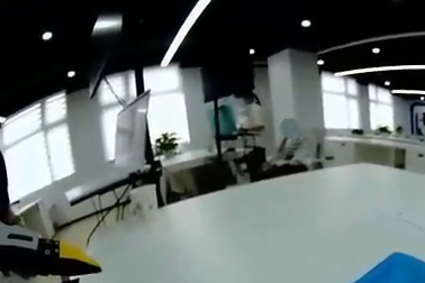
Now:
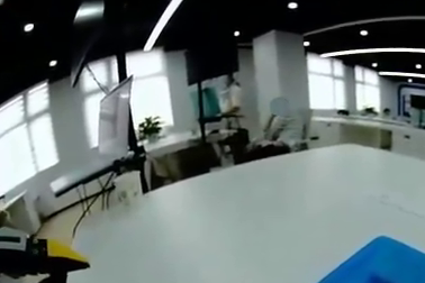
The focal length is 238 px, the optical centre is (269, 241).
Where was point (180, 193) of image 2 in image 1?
[196, 208]
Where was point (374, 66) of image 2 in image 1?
[387, 85]
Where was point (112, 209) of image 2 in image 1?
[127, 221]
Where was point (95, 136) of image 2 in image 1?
[111, 149]
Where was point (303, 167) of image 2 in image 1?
[318, 186]
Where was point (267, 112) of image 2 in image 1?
[279, 133]
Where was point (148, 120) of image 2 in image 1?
[165, 136]
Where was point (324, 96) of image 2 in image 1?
[338, 115]
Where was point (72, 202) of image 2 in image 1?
[87, 213]
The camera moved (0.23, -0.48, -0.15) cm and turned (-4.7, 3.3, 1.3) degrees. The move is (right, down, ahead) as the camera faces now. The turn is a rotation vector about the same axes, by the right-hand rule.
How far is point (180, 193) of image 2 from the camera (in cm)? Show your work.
In image 1: (196, 208)
Lens distortion: too large to triangulate
Depth by eye ≈ 55.4 cm
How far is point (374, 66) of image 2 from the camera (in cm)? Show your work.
In image 1: (387, 85)
Lens distortion: too large to triangulate
Depth by eye ≈ 460.0 cm
